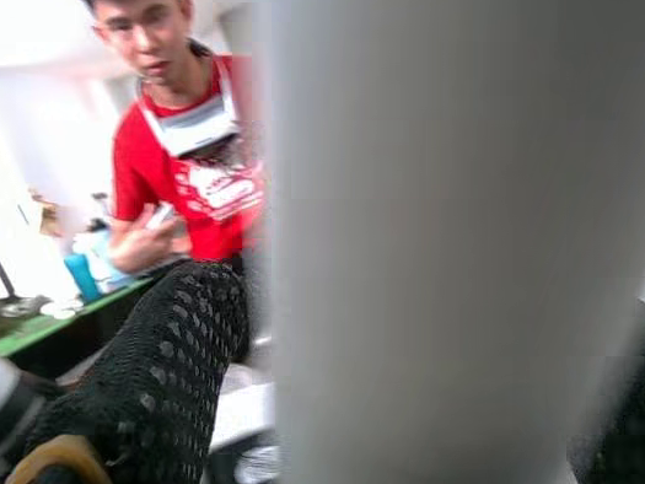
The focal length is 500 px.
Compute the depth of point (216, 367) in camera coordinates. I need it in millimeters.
roughly 79 millimeters

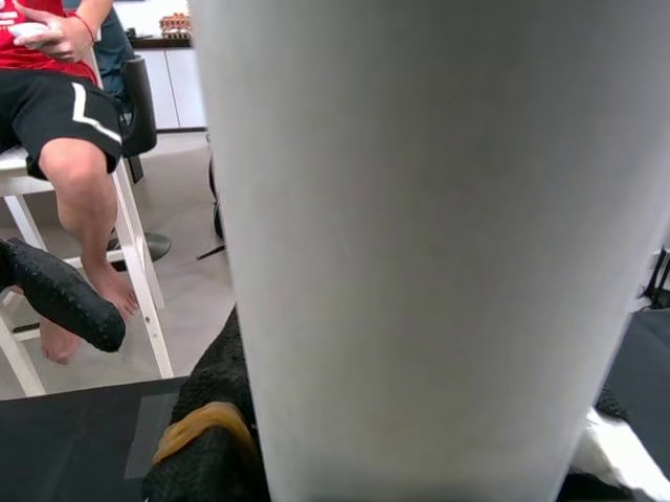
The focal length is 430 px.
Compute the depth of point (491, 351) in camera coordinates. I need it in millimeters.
roughly 56 millimeters

